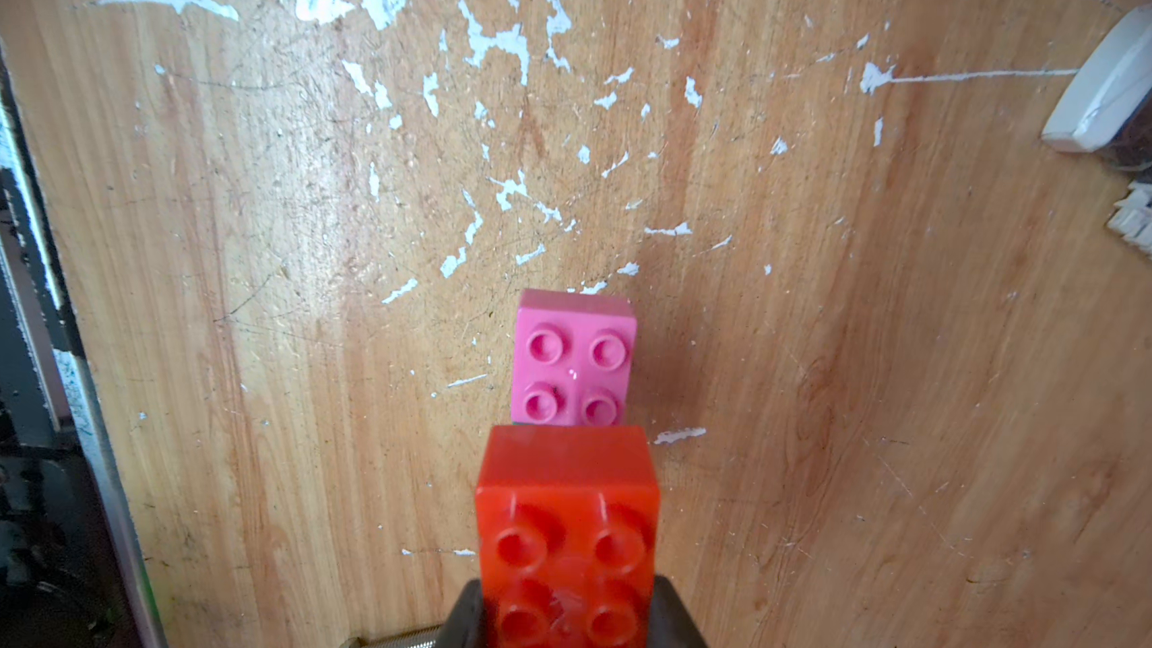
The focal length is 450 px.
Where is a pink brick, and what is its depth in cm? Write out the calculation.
Position in the image: (574, 333)
Opposite edges: (515, 355), (630, 364)
Span in the image = √((630 - 515)² + (364 - 355)²) = 115 px
Physical span ≈ 3.1 cm
Depth = focal length · physical span / span in the image = 450 · 3.1 / 115 = 12.1 cm
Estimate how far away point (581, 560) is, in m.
0.083
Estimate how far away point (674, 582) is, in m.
0.282
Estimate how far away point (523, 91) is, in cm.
18.6
